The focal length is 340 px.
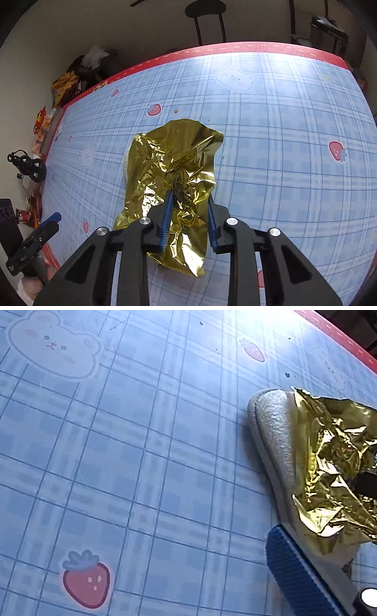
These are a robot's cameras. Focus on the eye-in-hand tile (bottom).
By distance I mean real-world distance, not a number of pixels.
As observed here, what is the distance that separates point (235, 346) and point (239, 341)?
0.01 meters

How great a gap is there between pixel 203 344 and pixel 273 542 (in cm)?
20.3

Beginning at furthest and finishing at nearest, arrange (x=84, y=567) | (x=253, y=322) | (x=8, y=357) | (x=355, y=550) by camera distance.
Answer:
(x=253, y=322) > (x=355, y=550) > (x=8, y=357) > (x=84, y=567)

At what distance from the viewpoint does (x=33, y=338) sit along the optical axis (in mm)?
191

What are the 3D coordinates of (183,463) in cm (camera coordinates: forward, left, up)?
(21.2, 0.3, 0.0)

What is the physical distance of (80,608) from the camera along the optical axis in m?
0.15

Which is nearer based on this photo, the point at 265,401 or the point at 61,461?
the point at 61,461

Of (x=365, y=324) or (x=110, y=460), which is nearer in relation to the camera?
(x=110, y=460)

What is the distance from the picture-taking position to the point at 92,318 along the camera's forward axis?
0.22m

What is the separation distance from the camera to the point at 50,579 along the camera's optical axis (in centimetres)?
14.5

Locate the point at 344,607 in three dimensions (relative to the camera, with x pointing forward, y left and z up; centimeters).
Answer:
(7.3, -4.1, -3.7)

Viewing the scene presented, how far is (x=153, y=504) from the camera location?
190mm

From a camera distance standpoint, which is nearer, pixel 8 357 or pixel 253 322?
pixel 8 357

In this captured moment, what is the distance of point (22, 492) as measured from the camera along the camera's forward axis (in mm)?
154

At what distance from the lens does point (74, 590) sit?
14.9 cm

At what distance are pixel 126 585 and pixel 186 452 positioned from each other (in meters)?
0.09

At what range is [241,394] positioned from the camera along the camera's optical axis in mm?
267

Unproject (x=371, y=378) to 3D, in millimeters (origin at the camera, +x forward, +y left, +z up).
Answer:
(449, -286, 120)

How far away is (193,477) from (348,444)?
0.14 metres

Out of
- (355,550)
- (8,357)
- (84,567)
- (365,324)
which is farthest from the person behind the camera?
(365,324)

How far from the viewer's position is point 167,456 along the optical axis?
20.8 cm

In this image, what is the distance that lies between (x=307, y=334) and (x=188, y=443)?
26.9cm

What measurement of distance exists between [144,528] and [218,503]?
0.06 m
